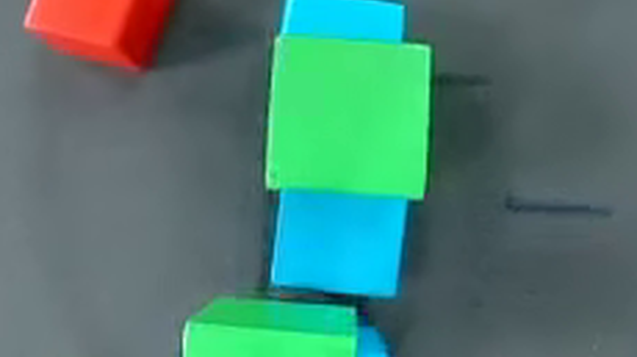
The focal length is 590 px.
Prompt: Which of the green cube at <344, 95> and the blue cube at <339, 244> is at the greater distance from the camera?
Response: It's the blue cube.

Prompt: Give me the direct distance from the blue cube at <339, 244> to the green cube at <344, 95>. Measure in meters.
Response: Approximately 0.042 m.

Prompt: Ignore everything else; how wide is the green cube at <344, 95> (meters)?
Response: 0.030 m wide.

